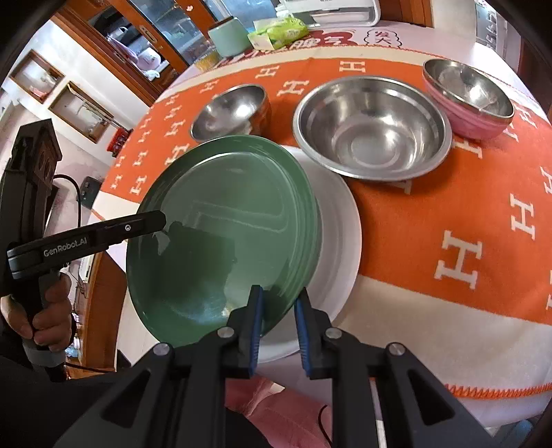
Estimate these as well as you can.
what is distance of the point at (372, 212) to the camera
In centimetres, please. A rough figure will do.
18

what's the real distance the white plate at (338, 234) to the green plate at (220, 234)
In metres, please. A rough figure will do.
0.09

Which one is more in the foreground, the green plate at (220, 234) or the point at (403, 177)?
point at (403, 177)

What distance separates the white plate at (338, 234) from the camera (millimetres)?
162

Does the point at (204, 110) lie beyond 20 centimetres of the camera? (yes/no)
yes

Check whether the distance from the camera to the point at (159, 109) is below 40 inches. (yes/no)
yes

